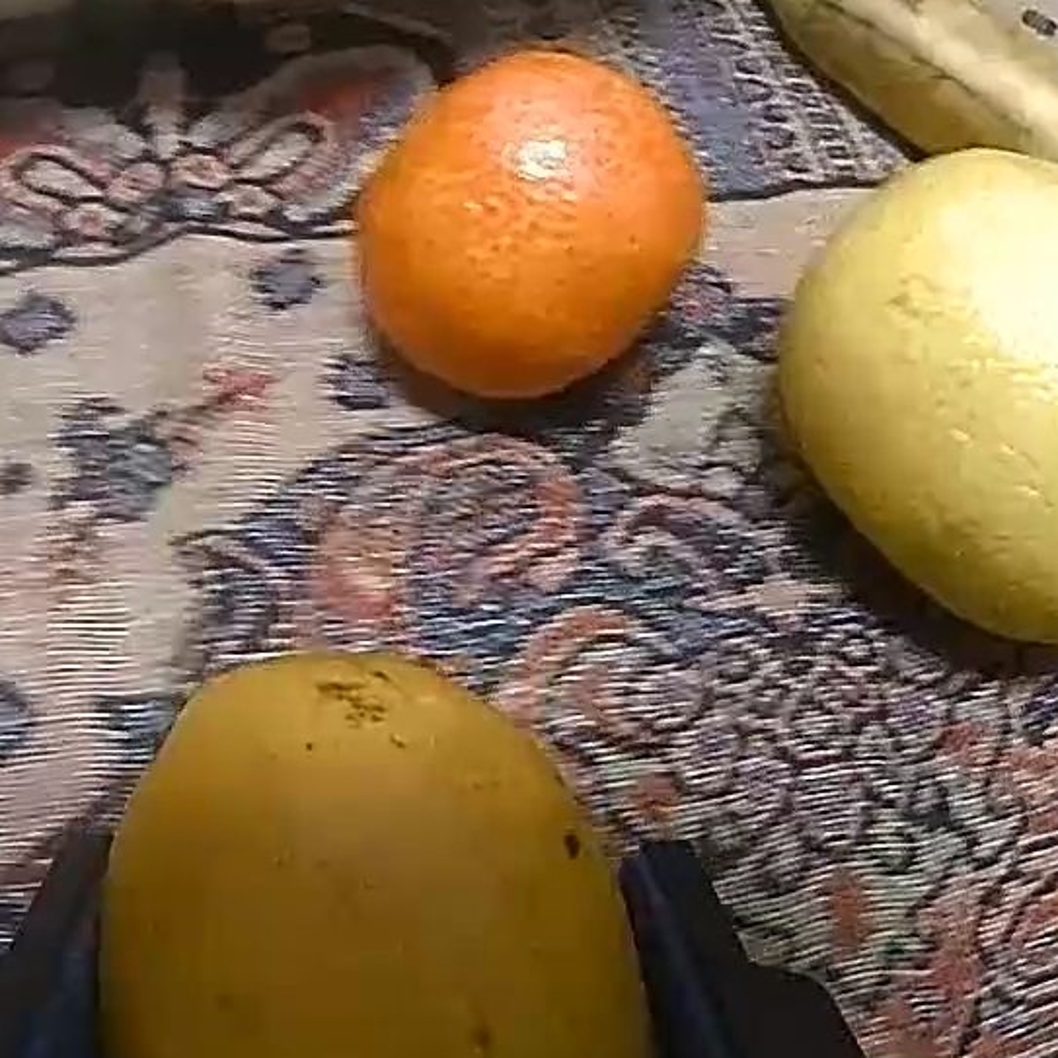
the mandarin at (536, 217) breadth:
4 centimeters.
